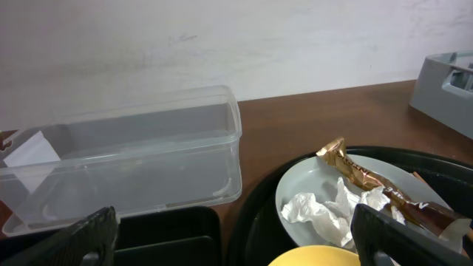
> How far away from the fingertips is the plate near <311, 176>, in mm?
268 mm
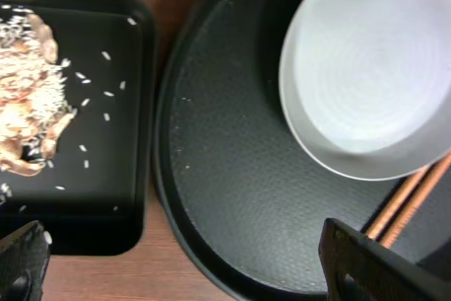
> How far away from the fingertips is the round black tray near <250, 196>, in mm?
201 mm
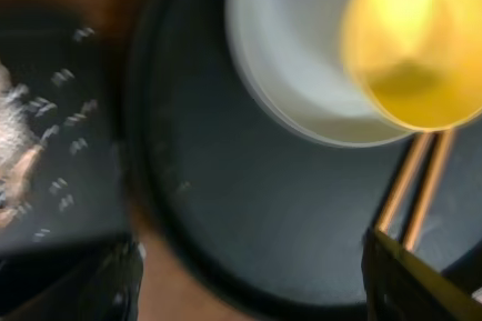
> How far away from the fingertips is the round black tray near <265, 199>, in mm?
184 mm
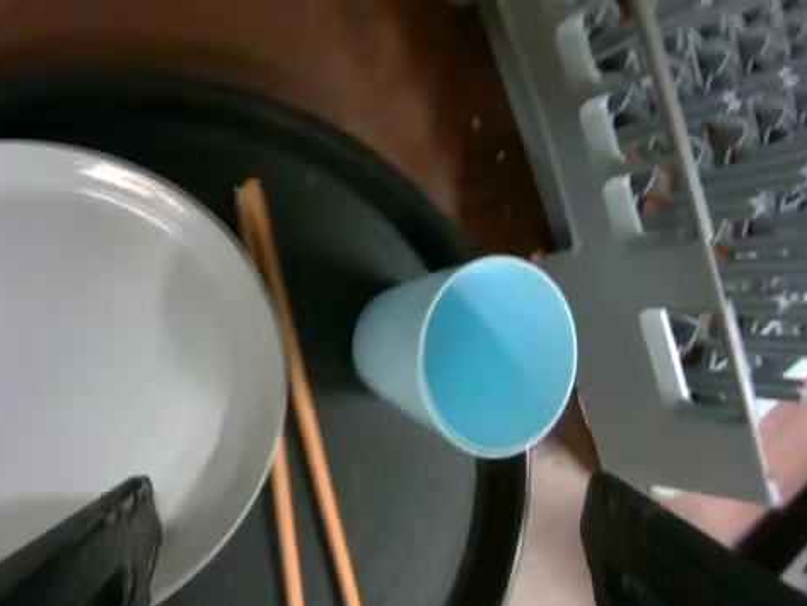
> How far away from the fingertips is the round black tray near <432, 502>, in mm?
223 mm
